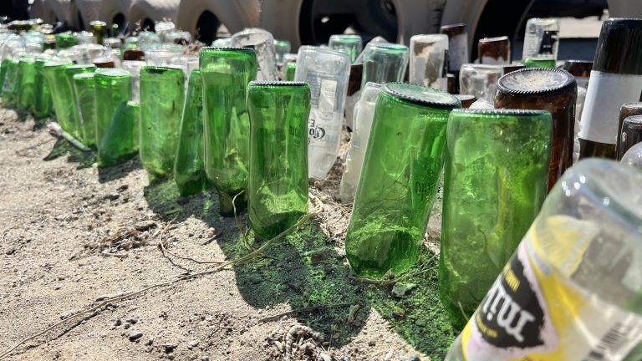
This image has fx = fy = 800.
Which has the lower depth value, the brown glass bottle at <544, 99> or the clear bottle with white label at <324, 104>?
brown glass bottle
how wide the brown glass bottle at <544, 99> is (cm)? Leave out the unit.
6.1
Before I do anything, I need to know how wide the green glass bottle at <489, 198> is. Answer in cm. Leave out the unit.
6.5
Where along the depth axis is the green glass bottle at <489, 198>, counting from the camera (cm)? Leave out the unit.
53.9
